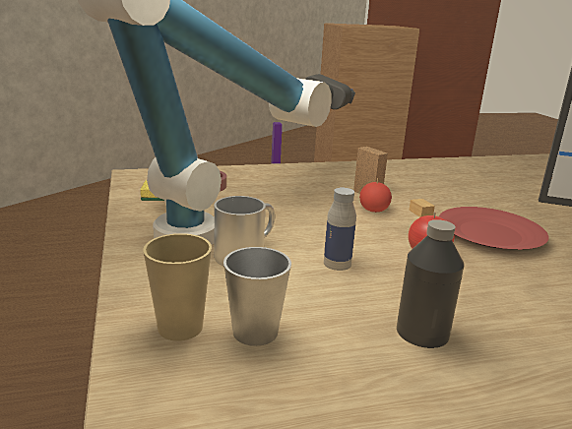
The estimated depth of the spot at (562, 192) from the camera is 74 centimetres.
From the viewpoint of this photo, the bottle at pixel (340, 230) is 75 centimetres away.
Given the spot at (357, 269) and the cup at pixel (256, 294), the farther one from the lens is the spot at (357, 269).
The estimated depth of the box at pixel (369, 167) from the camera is 106 centimetres.
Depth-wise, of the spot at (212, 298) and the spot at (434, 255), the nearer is the spot at (434, 255).
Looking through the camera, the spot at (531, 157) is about 144 centimetres away.
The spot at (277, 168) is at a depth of 123 centimetres.
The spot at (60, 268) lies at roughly 223 centimetres from the camera.
